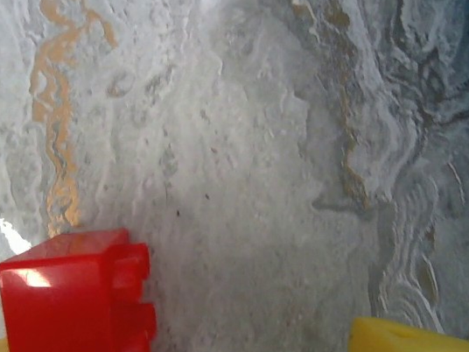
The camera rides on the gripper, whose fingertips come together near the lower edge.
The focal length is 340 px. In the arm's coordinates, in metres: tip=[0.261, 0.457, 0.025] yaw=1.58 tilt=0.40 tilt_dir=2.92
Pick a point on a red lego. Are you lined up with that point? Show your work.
Red lego: at (81, 330)
Going straight down, the gripper lands at: (210, 329)
Offset right in the picture ≈ -0.027 m
Offset up in the picture ≈ 0.014 m
Picture right, in the arm's axes = (cos(yaw), sin(yaw)) = (cos(1.58), sin(1.58)) = (-0.009, 1.000)
Picture up, in the arm's axes = (-sin(yaw), cos(yaw)) = (-1.000, -0.009)
Move = offset right · picture right + offset up · picture up = -0.027 · (-0.009, 1.000) + 0.014 · (-1.000, -0.009) = (-0.014, -0.027) m
New position = tip + move = (0.261, 0.457) + (-0.014, -0.027) = (0.247, 0.430) m
Distance to move = √((-0.014)² + (-0.027)²) = 0.030 m
Lined up (within 0.02 m)? 0.030 ≥ 0.02, so no
